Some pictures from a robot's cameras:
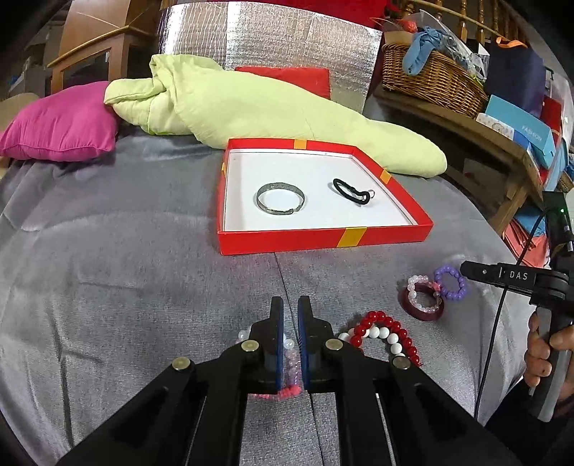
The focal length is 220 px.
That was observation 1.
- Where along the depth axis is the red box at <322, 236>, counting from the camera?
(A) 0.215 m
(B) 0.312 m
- A
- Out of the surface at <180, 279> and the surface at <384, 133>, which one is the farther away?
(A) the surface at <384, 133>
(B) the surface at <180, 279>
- A
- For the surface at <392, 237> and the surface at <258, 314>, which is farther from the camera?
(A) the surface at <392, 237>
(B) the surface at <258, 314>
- A
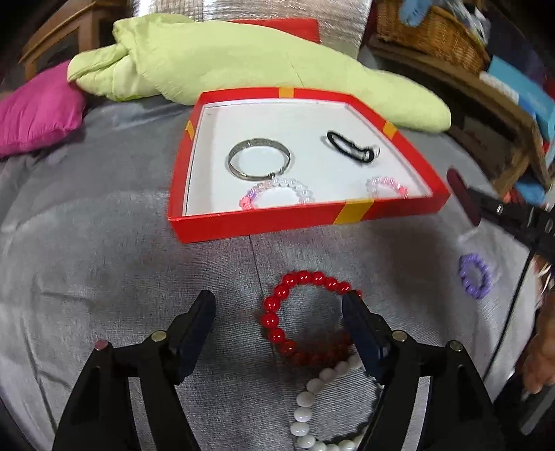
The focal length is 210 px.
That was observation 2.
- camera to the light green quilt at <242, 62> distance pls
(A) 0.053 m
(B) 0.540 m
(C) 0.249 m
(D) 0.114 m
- C
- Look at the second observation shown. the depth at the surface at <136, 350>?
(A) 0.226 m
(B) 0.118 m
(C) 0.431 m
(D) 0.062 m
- D
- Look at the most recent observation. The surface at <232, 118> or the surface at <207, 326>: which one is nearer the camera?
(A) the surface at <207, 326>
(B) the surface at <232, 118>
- A
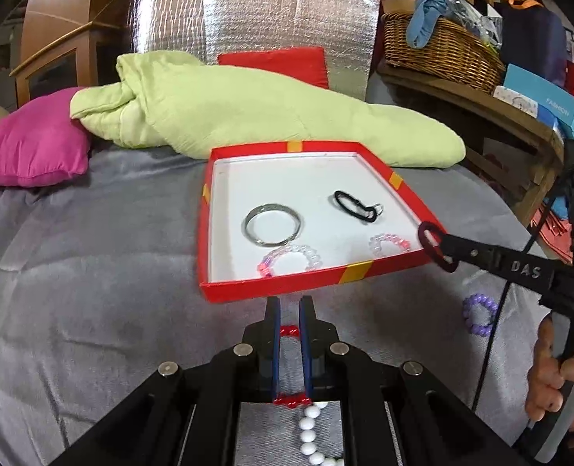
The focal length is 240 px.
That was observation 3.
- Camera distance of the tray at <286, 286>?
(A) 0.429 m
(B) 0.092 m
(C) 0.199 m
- C
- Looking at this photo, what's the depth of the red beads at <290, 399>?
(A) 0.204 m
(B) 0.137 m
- B
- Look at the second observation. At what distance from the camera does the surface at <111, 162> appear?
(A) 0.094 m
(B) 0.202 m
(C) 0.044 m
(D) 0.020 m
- B
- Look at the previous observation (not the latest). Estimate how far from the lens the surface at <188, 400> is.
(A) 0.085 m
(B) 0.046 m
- A
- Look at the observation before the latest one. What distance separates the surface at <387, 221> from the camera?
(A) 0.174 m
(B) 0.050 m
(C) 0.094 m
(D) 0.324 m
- A
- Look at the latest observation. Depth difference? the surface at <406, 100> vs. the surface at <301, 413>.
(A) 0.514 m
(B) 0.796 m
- B
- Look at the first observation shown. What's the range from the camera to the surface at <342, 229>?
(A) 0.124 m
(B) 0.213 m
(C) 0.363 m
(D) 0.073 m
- B
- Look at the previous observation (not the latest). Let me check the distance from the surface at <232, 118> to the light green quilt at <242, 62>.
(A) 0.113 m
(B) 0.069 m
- A
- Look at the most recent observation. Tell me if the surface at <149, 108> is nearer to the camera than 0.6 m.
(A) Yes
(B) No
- A
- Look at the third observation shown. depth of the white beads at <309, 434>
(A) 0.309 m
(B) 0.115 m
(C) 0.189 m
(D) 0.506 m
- B
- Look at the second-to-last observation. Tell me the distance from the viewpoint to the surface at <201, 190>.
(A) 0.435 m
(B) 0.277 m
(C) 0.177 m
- C
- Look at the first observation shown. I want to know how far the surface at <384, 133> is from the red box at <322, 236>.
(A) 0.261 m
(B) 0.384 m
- B
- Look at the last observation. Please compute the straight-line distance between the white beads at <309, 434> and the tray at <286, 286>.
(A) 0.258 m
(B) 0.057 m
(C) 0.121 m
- C
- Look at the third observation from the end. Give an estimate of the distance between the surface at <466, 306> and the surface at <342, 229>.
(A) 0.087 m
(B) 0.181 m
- B
